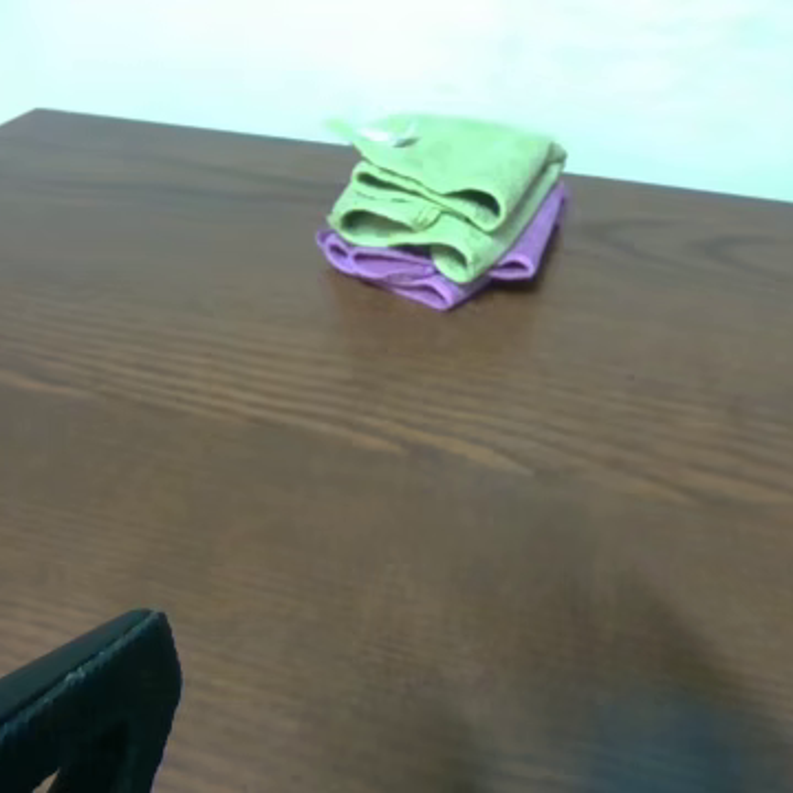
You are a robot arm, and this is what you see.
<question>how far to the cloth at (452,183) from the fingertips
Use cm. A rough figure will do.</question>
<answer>roughly 35 centimeters</answer>
